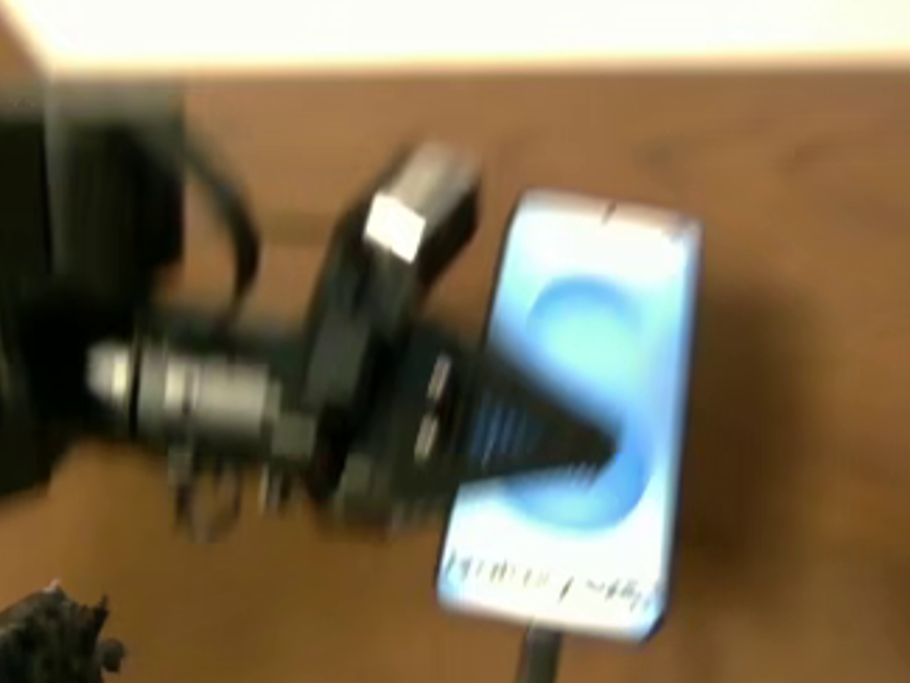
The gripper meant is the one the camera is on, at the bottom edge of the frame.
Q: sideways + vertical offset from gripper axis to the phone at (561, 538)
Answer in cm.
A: Right 1.3 cm, down 11.6 cm
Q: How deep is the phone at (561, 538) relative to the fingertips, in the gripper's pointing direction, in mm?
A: 171 mm
